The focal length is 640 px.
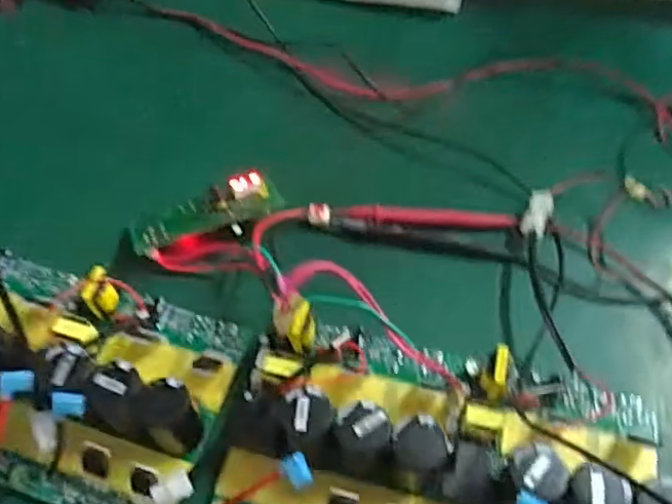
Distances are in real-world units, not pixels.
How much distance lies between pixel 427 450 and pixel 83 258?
32.5 cm

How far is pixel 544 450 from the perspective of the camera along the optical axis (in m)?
0.329

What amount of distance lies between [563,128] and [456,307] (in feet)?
0.585

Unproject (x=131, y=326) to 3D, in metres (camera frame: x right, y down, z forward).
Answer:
(-0.131, 0.049, 0.407)

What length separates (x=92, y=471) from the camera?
35.9 cm

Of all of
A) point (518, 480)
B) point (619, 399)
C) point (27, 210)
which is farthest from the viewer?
point (27, 210)

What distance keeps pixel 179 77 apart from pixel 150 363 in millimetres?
281

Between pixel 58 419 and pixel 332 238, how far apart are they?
21.4 cm

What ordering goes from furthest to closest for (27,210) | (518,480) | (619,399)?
(27,210)
(619,399)
(518,480)

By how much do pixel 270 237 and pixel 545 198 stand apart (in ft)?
0.641

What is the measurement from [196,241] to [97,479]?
16.8 centimetres

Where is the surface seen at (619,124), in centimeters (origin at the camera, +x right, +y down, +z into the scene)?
(21.7, -9.6, 50.8)

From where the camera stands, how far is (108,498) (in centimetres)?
36.1

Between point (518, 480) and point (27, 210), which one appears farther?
point (27, 210)

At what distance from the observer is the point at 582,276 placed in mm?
439

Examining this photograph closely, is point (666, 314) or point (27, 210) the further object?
point (27, 210)

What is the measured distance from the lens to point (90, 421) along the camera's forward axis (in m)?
0.357

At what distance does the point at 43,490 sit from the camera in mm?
365

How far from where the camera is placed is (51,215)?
0.523 metres

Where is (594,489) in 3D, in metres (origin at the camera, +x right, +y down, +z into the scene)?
(0.127, 0.118, 0.317)

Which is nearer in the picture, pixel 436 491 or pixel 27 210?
pixel 436 491

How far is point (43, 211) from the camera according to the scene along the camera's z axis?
52.3 centimetres

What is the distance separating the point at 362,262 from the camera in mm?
455
